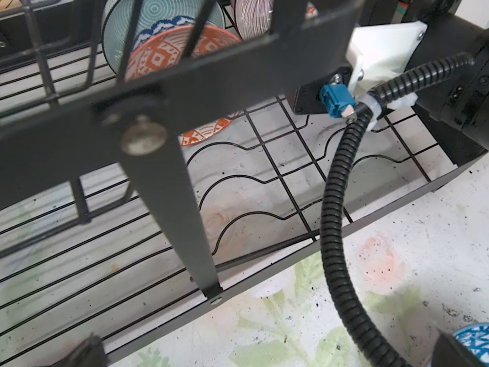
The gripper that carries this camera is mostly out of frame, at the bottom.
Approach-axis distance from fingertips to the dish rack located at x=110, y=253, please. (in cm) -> Approx. 16.2 cm.
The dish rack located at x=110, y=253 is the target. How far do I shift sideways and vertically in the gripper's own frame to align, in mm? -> It's 134 mm to the left and 100 mm down in the gripper's frame.
